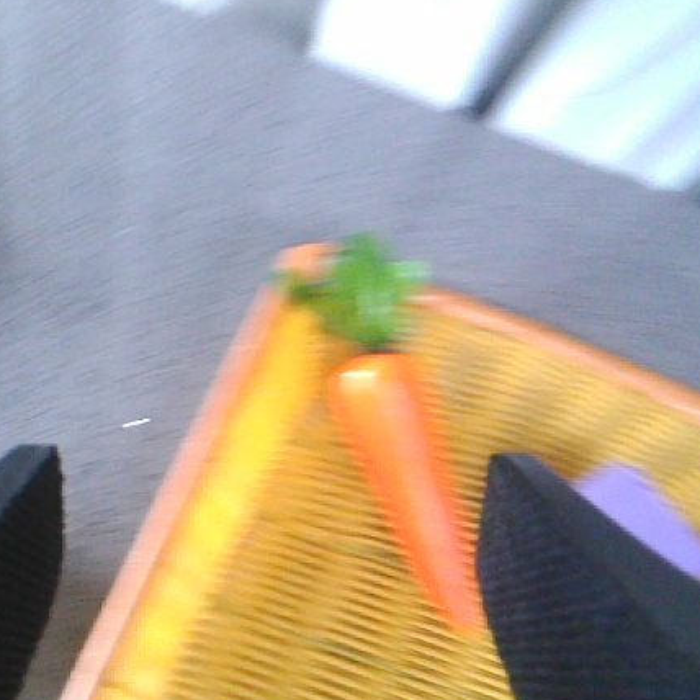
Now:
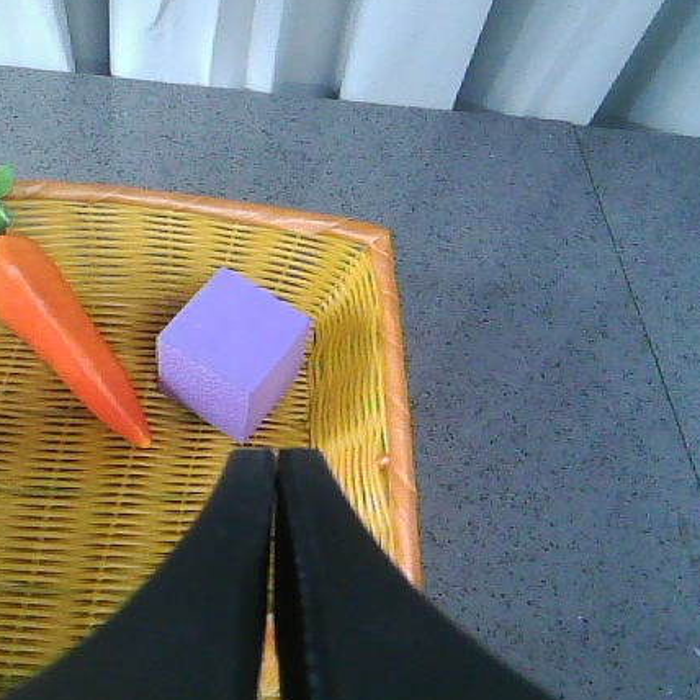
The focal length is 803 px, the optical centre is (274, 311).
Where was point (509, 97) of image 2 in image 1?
out of view
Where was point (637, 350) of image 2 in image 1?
out of view
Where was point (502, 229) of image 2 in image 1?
out of view
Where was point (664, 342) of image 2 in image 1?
out of view
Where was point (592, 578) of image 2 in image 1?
out of view
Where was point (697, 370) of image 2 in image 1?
out of view
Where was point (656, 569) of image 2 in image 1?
out of view
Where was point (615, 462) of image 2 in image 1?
out of view
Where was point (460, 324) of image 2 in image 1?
out of view
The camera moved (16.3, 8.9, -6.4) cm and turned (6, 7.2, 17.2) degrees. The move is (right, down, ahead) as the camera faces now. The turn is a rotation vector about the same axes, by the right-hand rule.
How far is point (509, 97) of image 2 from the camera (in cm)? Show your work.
Same point in image 1: out of view, so can't triangulate
Estimated depth: about 66.1 cm
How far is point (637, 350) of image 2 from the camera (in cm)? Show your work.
Same point in image 1: out of view, so can't triangulate
Estimated depth: about 54.7 cm
